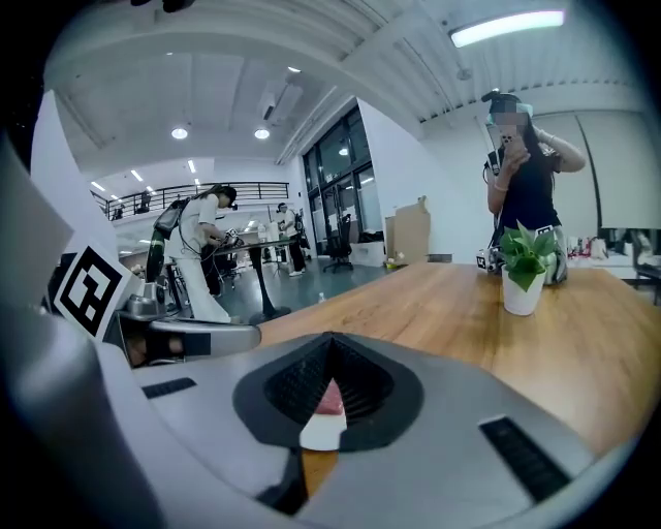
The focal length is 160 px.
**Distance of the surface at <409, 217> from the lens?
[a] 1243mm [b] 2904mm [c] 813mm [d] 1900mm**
b

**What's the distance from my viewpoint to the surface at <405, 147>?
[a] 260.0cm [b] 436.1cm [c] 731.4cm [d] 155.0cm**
a

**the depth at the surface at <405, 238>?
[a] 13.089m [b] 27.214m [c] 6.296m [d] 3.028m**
d

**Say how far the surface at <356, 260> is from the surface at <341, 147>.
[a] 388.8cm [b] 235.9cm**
a

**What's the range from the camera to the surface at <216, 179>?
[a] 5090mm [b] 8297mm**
a

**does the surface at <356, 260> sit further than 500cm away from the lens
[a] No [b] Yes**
a

